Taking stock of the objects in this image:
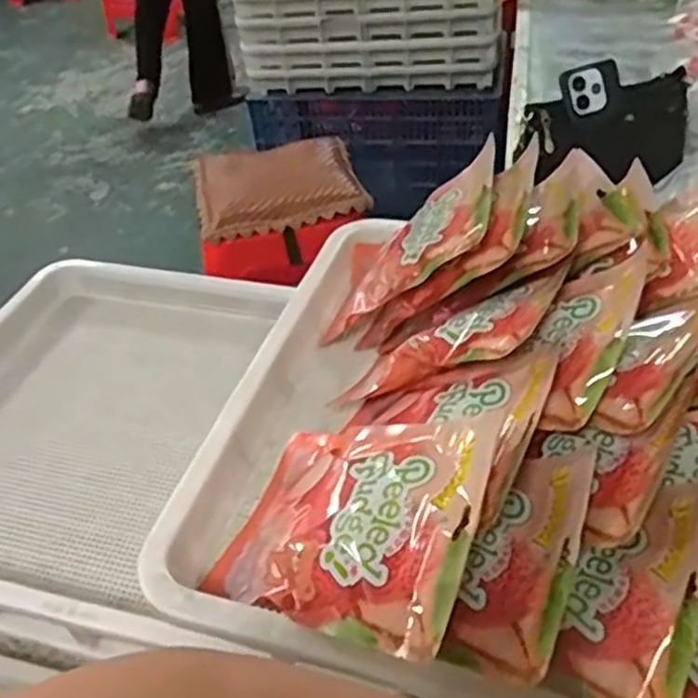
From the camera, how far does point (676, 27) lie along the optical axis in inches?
55.14

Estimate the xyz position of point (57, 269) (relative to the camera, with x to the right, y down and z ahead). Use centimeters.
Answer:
(-41.1, -11.2, 102.5)

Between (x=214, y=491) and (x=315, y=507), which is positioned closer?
(x=315, y=507)

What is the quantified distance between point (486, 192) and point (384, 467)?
0.28 meters

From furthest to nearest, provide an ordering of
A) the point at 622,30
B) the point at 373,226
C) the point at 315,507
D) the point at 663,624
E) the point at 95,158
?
the point at 95,158 > the point at 622,30 > the point at 373,226 > the point at 315,507 > the point at 663,624

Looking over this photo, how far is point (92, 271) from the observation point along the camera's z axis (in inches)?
40.11

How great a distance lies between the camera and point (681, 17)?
55.44 inches

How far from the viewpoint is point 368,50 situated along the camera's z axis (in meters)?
1.84

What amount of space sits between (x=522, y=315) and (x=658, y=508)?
0.558 feet

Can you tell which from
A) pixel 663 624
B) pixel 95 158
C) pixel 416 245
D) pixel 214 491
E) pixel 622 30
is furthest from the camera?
pixel 95 158

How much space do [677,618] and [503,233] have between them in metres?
0.32

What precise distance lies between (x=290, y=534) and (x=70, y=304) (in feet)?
2.16

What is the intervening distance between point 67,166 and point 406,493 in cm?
261.2

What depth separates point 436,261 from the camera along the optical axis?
2.037 ft

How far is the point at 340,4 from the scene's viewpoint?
1.74 metres

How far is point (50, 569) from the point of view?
74.1cm

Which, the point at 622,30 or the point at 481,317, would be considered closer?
the point at 481,317

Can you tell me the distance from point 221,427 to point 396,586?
0.22 m

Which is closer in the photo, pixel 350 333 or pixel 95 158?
pixel 350 333

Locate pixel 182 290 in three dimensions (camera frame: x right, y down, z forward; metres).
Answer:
(-0.235, -0.082, 1.029)

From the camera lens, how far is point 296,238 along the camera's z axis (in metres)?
1.30

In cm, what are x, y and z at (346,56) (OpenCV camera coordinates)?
(-0.6, -74.7, 185.7)

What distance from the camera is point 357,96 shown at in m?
1.93
